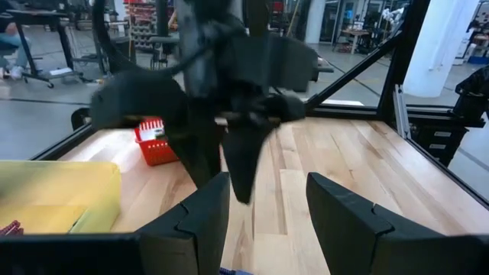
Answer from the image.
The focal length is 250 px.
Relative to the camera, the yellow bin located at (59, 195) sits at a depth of 34 cm.
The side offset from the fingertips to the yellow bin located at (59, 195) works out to 27 cm left.
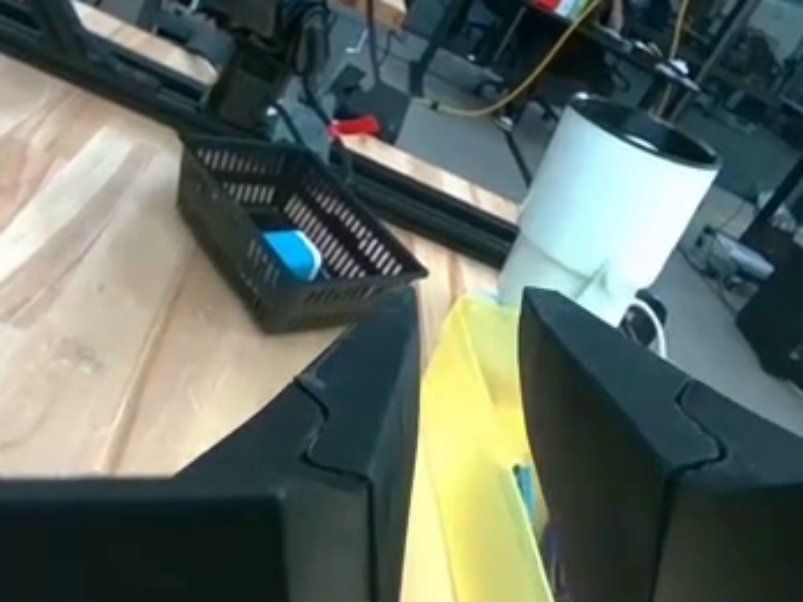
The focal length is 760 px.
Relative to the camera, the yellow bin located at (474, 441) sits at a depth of 37 cm.
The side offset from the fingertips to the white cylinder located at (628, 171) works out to 12 cm right.
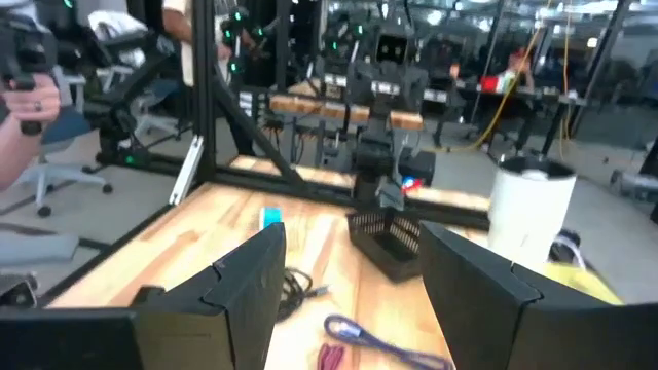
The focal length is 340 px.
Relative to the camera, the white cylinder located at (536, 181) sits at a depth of 46 cm.
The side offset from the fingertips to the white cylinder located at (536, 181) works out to 27 cm right.
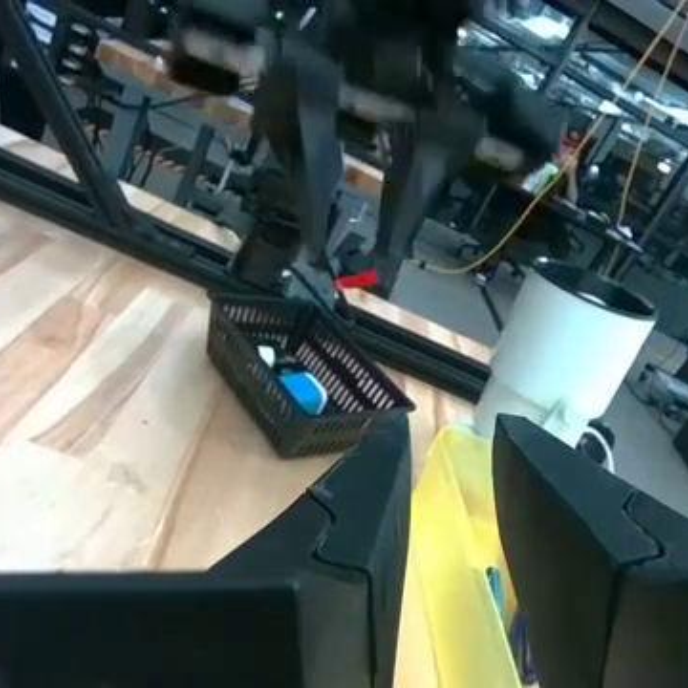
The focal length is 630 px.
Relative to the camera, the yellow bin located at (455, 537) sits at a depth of 37 cm.
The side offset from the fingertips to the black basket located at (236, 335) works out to 14 cm left.
